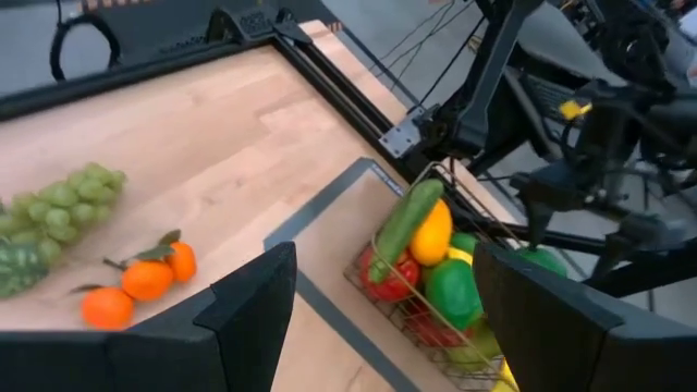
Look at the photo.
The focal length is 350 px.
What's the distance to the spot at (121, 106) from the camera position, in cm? That's 46.1 cm.
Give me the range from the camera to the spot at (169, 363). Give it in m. About 0.047 m from the camera.
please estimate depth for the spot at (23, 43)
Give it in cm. About 129.8 cm.
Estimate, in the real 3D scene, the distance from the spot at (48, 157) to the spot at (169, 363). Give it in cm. approx 46.8 cm
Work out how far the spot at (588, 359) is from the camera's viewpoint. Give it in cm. Depth: 6.1 cm.
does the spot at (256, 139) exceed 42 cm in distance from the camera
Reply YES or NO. YES
